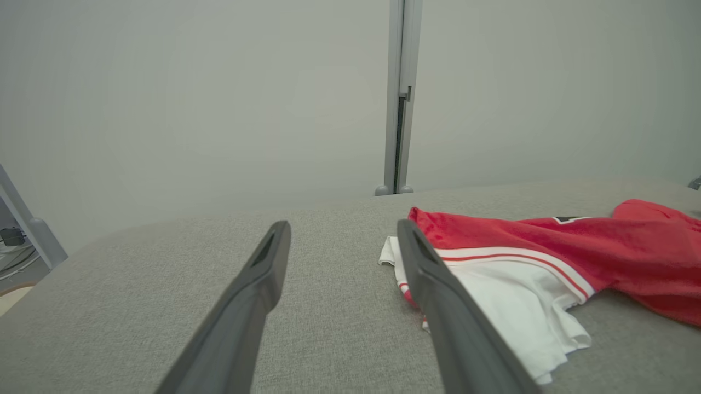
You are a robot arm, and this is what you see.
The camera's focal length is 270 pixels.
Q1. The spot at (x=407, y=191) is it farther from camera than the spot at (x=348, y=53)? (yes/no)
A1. Yes

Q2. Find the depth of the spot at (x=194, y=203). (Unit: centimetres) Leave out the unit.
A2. 73.1

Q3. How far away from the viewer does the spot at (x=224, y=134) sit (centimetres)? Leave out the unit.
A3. 65.3

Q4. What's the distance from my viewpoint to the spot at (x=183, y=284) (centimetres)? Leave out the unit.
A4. 27.7

